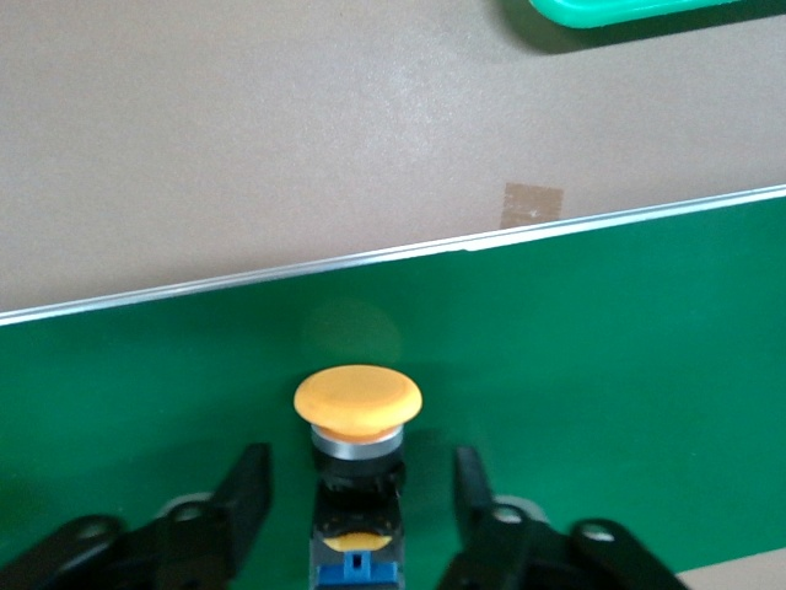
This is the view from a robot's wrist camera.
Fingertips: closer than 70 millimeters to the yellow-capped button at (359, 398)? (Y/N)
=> Y
